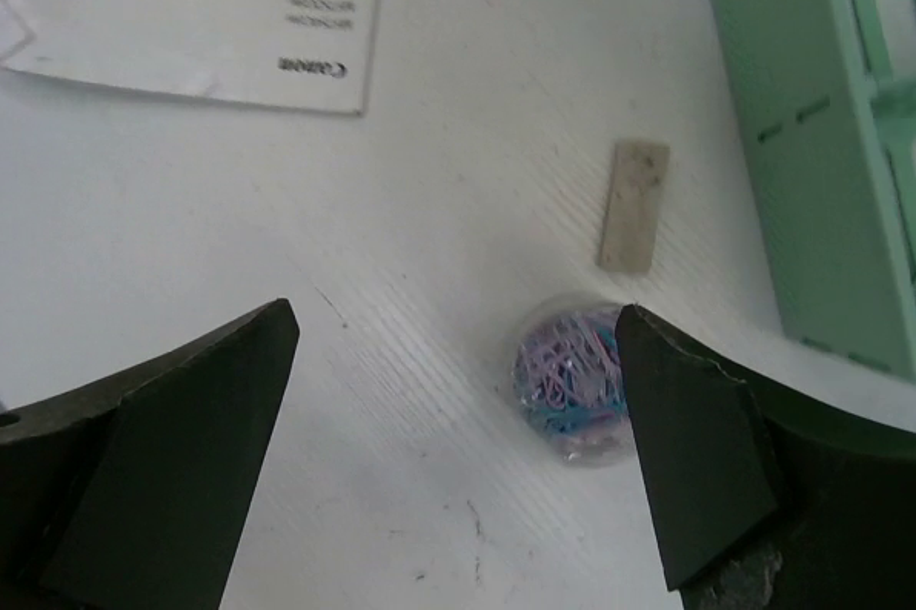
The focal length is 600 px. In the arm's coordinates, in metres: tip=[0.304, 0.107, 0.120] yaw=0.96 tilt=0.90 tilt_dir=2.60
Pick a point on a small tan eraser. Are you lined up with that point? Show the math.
Small tan eraser: at (635, 194)
Spot straight below the gripper: (490, 292)
Offset right in the image: about 0.060 m
Offset up in the image: about 0.040 m
Image right, in the arm's axes = (cos(yaw), sin(yaw)) = (cos(0.96), sin(0.96)) = (0.574, 0.819)
Image up, in the arm's axes = (-sin(yaw), cos(yaw)) = (-0.819, 0.574)
Move = offset right * image right + offset up * image up = 0.060 * (0.574, 0.819) + 0.040 * (-0.819, 0.574) = (0.002, 0.072) m
Goal = tip + move = (0.304, 0.107) + (0.002, 0.072) = (0.306, 0.179) m
Length of the move = sqrt(0.002^2 + 0.072^2) = 0.072 m
Lined up (within 0.02 m)? 0.072 >= 0.02, so no
